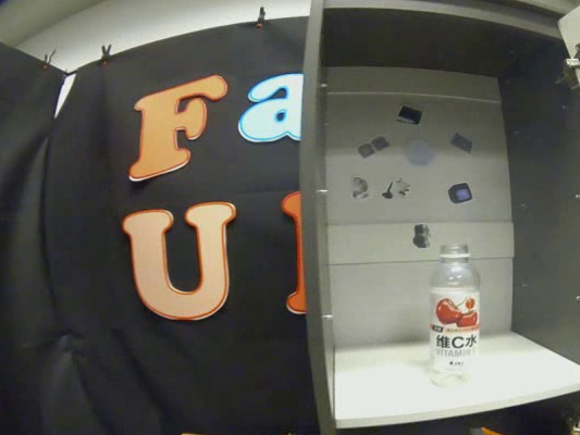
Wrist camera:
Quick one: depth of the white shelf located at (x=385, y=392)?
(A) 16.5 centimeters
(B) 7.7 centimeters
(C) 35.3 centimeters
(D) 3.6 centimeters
(C) 35.3 centimeters
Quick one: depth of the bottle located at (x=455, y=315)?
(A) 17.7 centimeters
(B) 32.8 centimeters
(B) 32.8 centimeters
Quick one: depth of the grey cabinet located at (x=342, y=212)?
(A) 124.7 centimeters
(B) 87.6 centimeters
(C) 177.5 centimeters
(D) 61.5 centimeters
(D) 61.5 centimeters
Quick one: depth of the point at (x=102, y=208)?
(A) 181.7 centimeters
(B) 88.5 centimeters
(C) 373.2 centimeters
(B) 88.5 centimeters
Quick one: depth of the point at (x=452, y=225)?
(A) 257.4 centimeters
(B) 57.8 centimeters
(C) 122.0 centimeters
(B) 57.8 centimeters
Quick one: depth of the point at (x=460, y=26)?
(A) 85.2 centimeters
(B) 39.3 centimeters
(B) 39.3 centimeters
